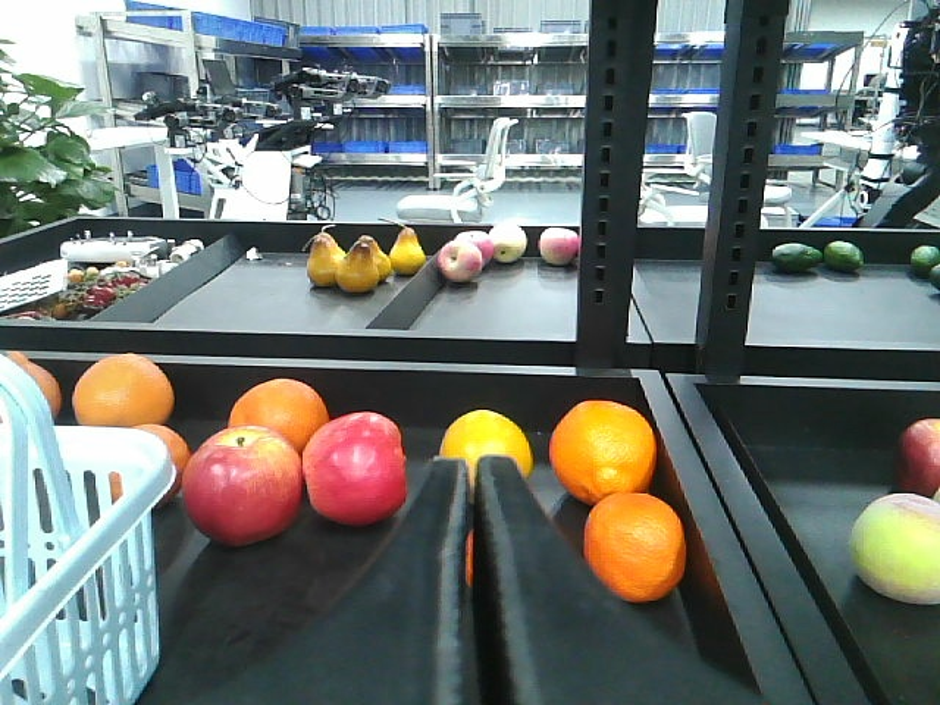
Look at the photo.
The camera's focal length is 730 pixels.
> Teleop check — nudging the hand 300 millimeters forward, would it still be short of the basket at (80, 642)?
No.
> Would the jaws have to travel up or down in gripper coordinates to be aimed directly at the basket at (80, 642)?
You'd move down.
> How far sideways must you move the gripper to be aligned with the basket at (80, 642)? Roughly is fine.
Maybe 187 millimeters to the left.
